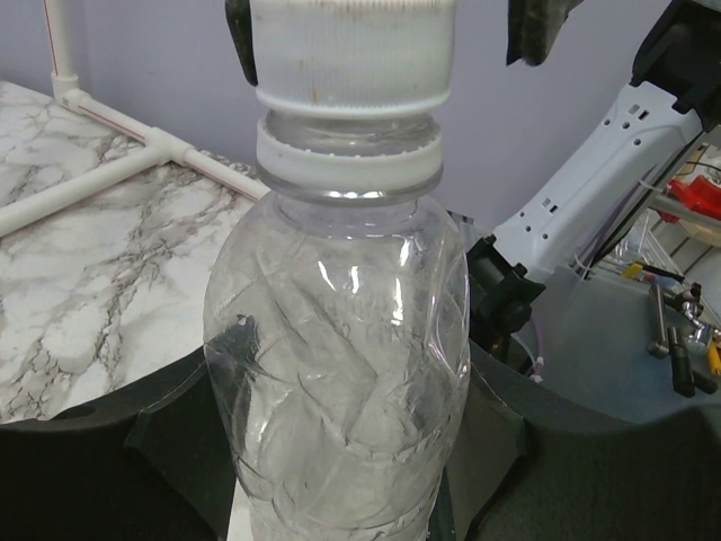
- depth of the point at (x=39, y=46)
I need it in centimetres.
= 66.8
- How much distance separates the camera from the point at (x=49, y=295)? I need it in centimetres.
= 43.1
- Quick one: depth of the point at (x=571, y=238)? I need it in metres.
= 0.422
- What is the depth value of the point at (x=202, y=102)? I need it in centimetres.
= 70.2
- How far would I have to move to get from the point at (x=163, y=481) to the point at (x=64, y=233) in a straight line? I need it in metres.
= 0.518
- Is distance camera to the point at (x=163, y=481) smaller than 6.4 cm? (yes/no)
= no
